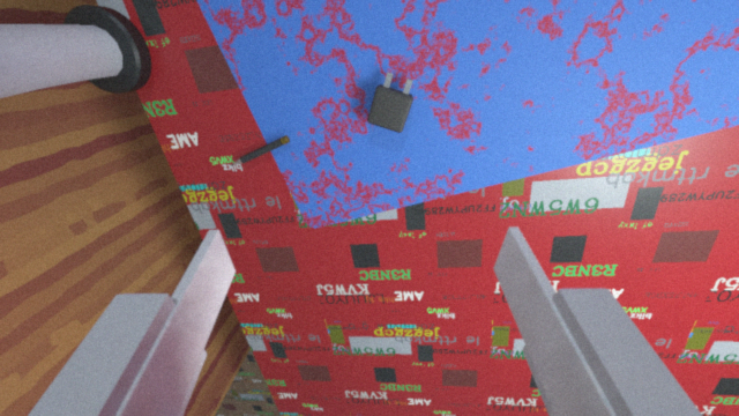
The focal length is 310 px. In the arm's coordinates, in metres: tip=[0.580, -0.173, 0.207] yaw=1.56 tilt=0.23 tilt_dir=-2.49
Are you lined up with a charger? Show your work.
Charger: pixel (390, 105)
Spot straight below the gripper: (397, 113)
Offset right in the picture ≈ -0.007 m
Offset up in the picture ≈ 0.008 m
Picture right, in the arm's axes = (cos(yaw), sin(yaw)) = (cos(1.56), sin(1.56)) = (0.011, 1.000)
Picture up, in the arm's axes = (-sin(yaw), cos(yaw)) = (-1.000, 0.011)
Move = offset right × picture right + offset up × picture up = -0.007 × (0.011, 1.000) + 0.008 × (-1.000, 0.011) = (-0.008, -0.007) m
Target = tip + move = (0.580, -0.173) + (-0.008, -0.007) = (0.572, -0.180) m
Length of the move = √((-0.008)² + (-0.007)²) = 0.011 m
Lined up (within 0.02 m)? 0.011 < 0.02, so yes
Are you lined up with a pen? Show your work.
Pen: pixel (262, 150)
Spot straight below the gripper: (397, 113)
Offset right in the picture ≈ -0.167 m
Offset up in the picture ≈ -0.054 m
Picture right, in the arm's axes = (cos(yaw), sin(yaw)) = (cos(1.56), sin(1.56)) = (0.011, 1.000)
Picture up, in the arm's axes = (-sin(yaw), cos(yaw)) = (-1.000, 0.011)
Move = offset right × picture right + offset up × picture up = -0.167 × (0.011, 1.000) + (-0.054) × (-1.000, 0.011) = (0.052, -0.168) m
Target = tip + move = (0.580, -0.173) + (0.052, -0.168) = (0.632, -0.341) m
Length of the move = √(0.052² + (-0.168)²) = 0.176 m
Lined up (within 0.02 m)? 0.176 ≥ 0.02, so no
